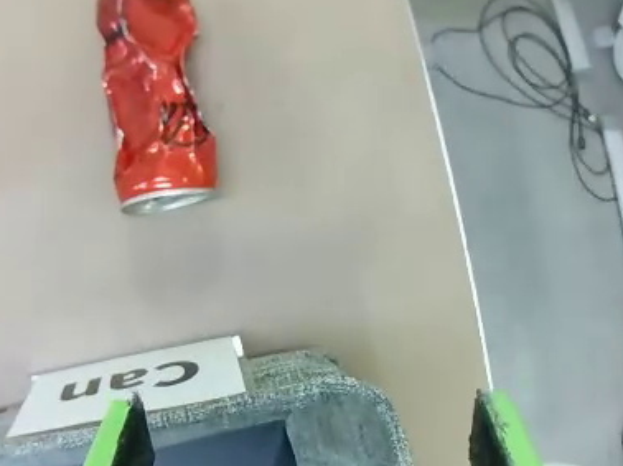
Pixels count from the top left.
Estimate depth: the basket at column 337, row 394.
9 in
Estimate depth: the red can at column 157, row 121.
11 in
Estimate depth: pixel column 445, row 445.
13 in
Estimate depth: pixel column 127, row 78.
11 in
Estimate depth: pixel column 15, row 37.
13 in
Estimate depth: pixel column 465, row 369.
13 in
